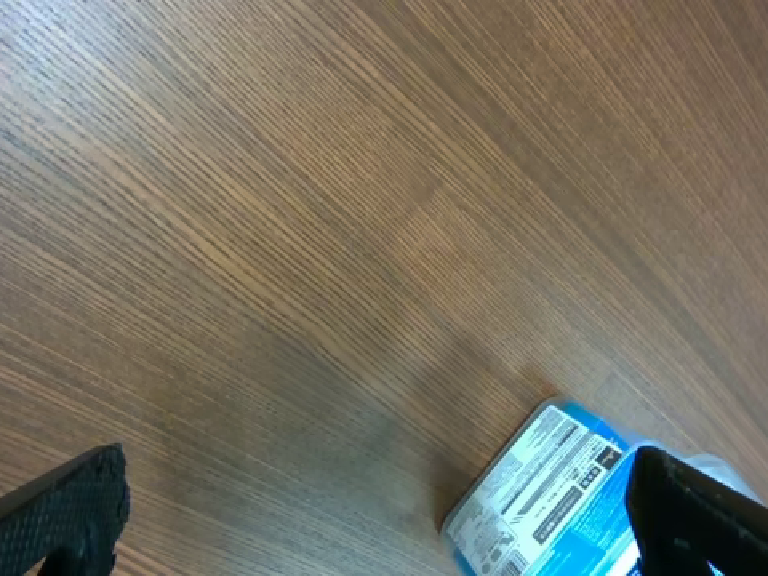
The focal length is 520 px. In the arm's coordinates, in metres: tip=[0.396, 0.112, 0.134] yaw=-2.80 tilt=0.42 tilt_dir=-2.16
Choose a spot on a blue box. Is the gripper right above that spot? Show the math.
Blue box: pixel (552, 490)
Going straight down, the gripper lands at: (268, 299)
Gap right in the image: about 0.136 m
Gap up in the image: about -0.103 m
Image right, in the arm's axes = (cos(yaw), sin(yaw)) = (cos(-2.80), sin(-2.80)) = (-0.942, -0.335)
Image up, in the arm's axes = (-sin(yaw), cos(yaw)) = (0.335, -0.942)
Move = gap right * image right + gap up * image up = 0.136 * (-0.942, -0.335) + (-0.103) * (0.335, -0.942) = (-0.163, 0.051) m
Target = tip + move = (0.396, 0.112) + (-0.163, 0.051) = (0.233, 0.163) m
Length of the move = sqrt((-0.163)^2 + 0.051^2) = 0.171 m
Lined up (within 0.02 m)? 0.171 >= 0.02, so no
